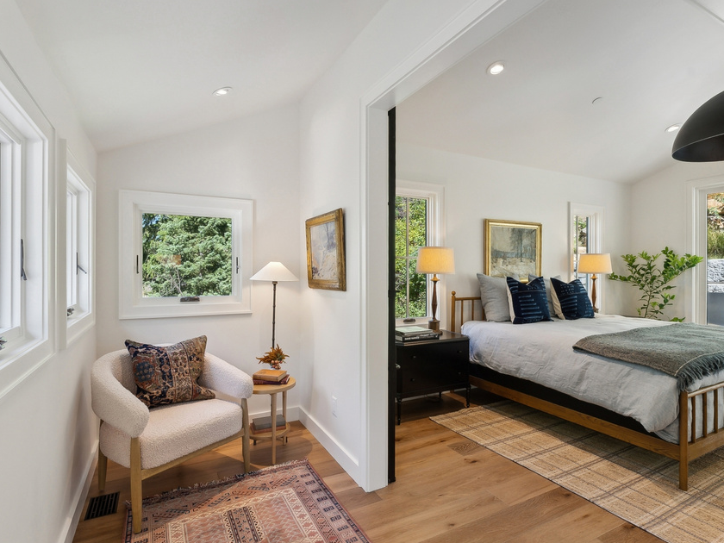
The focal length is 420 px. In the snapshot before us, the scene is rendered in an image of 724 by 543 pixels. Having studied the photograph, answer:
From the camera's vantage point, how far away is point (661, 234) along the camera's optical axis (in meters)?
5.38

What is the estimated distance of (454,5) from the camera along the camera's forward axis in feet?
5.57

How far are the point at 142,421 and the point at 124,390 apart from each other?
226mm

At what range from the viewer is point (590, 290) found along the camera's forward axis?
5366 mm

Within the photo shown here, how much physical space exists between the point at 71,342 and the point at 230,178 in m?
1.68

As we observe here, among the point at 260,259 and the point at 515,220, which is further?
the point at 515,220

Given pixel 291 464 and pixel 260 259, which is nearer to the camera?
pixel 291 464

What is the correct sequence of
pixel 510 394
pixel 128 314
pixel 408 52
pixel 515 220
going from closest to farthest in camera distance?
pixel 408 52
pixel 128 314
pixel 510 394
pixel 515 220

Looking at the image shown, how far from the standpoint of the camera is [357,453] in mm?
2512

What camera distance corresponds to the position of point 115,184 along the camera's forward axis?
2.96 metres

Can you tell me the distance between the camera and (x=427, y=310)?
14.1 feet

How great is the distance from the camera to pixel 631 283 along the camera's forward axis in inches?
223

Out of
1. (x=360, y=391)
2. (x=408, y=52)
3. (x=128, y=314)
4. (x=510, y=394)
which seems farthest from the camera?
(x=510, y=394)

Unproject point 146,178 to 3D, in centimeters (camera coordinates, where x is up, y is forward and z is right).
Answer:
(66, 305, -152)

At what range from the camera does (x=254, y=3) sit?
6.00ft

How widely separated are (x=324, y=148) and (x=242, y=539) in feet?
7.73

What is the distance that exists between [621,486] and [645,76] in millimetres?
3148

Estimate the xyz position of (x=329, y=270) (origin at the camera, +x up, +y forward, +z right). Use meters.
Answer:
(0.01, 2.86, -0.21)

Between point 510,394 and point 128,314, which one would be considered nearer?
point 128,314

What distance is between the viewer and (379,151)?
7.91 ft

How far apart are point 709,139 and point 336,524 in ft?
9.09

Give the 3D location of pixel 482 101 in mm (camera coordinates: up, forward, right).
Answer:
(1417, 3503, 1006)

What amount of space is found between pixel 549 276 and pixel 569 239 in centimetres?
60
